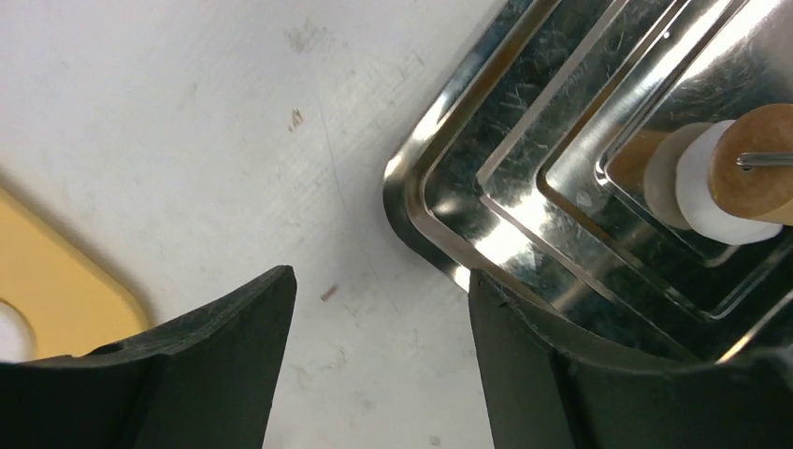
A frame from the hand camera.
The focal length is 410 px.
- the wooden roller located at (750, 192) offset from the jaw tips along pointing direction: 1.7 centimeters
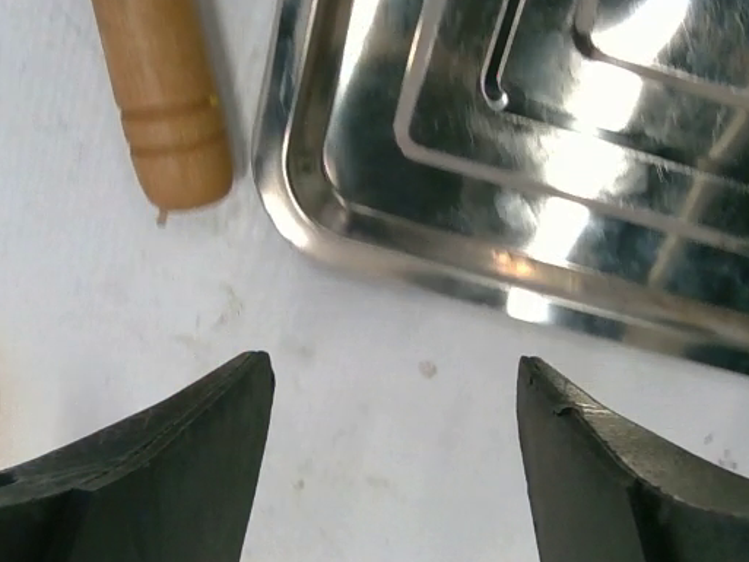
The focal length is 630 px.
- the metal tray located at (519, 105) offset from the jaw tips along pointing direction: 9.2 centimeters
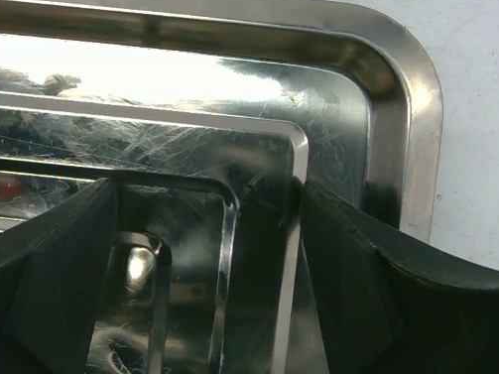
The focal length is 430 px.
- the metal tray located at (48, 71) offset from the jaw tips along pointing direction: 3.2 centimeters
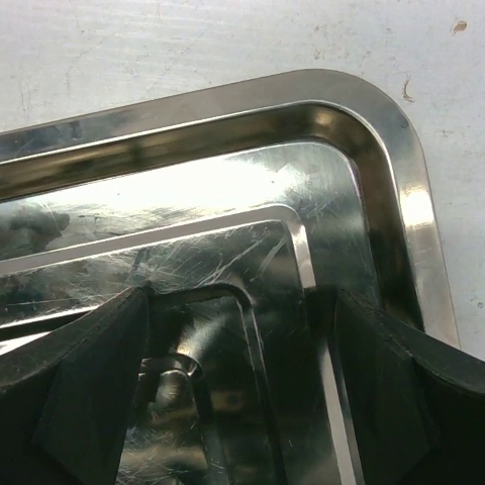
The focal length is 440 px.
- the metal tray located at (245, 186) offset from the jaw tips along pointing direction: 2.9 centimeters
